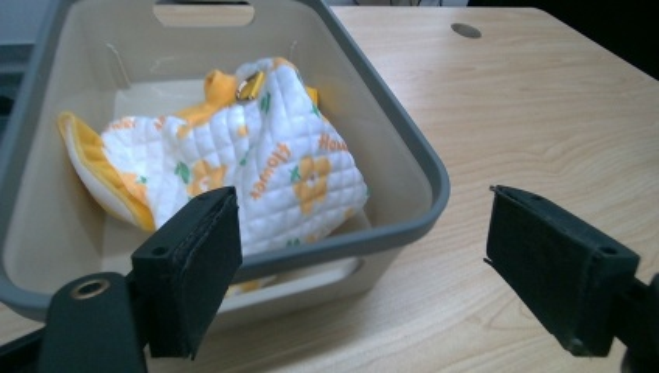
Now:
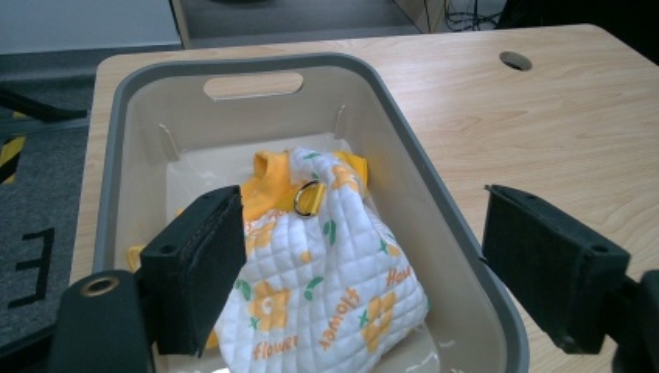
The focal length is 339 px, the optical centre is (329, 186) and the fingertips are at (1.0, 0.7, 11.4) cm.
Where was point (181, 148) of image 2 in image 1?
[131, 77]
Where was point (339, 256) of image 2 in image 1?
[272, 118]
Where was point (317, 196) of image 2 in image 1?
[257, 83]
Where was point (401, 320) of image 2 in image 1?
[338, 196]
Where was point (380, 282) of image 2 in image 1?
[312, 143]
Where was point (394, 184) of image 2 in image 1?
[344, 110]
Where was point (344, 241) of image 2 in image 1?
[277, 105]
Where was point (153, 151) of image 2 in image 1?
[101, 75]
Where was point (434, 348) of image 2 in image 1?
[371, 230]
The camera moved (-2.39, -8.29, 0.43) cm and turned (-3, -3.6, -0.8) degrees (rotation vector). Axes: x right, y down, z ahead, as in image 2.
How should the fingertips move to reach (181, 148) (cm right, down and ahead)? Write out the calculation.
In image 1: (131, 77)
Lens distortion: small
With the camera's turn undone = (131, 77) rotated by (3, 3.6, 0.8) degrees = (157, 59)
Shift in y = 59 − 148 = -89 px
Pixels from centre = 59 − 186 = -127 px
Depth = (focal length × move down − pixels from centre × move ahead) ÷ shift = (339 × (-8.29) − (-127) × 0.43) ÷ (-89) = (-2810.31 − (-54.61)) ÷ (-89) = -2755.7 ÷ (-89) = 31.0 cm
Right of the camera ≈ -13.7 cm
Down from the camera ≈ -3.5 cm
From the fingertips = (right, down, depth) − fingertips = (-13.7, -3.5, 31.0) − (1.0, 0.7, 11.4) = (-14.7, -4.2, 19.6) cm
Would the fingertips close on that exact spot? no
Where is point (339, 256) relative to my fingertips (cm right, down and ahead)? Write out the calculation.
In image 1: (272, 118)
Lens distortion: small
With the camera's turn undone = (272, 118) rotated by (3, 3.6, 0.8) degrees = (294, 99)
Shift in y = 99 − 256 = -157 px
Pixels from centre = 99 − 186 = -87 px
Depth = (focal length × move down − pixels from centre × move ahead) ÷ shift = (339 × (-8.29) − (-87) × 0.43) ÷ (-157) = (-2810.31 − (-37.41)) ÷ (-157) = -2772.9 ÷ (-157) = 17.7 cm
Right of the camera = (x − centre x) × depth ÷ focal length = (339 − 329) × 17.7 ÷ 339 = 0.5 cm
Down from the camera = (y − centre y) × depth ÷ focal length = (256 − 186) × 17.7 ÷ 339 = 3.7 cm
From the fingertips = (right, down, depth) − fingertips = (0.5, 3.7, 17.7) − (1.0, 0.7, 11.4) = (-0.5, 3.0, 6.3) cm
Would the fingertips close on that exact spot? no
